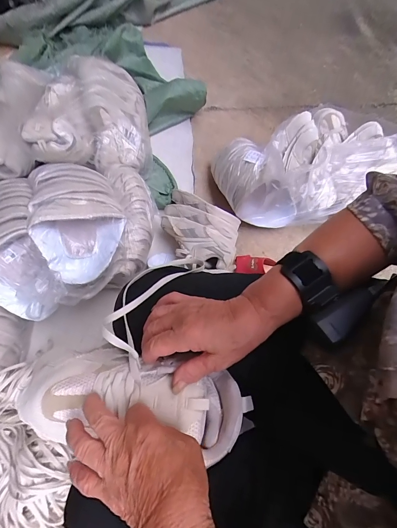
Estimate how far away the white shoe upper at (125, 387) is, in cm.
31.4
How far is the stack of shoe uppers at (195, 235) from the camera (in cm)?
75.9
